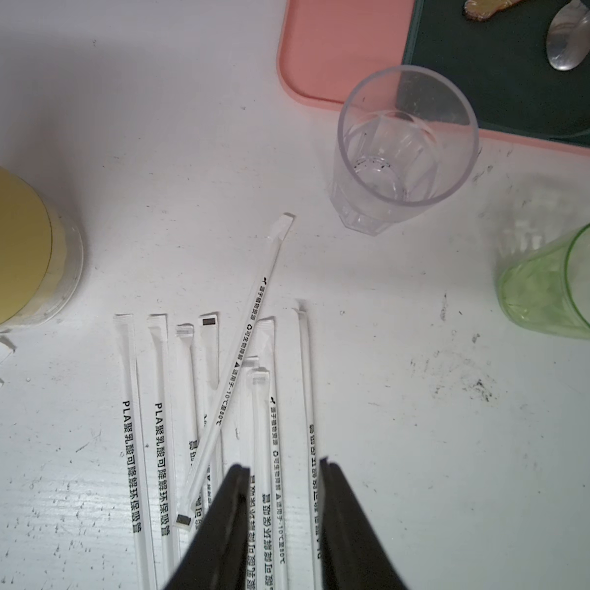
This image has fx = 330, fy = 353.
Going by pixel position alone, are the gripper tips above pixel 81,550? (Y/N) Y
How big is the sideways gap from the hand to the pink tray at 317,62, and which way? Right by 3.0 centimetres
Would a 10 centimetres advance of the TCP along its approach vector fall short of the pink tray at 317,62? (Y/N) Y
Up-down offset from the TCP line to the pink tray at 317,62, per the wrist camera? Up by 12.7 centimetres
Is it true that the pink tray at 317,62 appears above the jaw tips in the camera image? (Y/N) Y
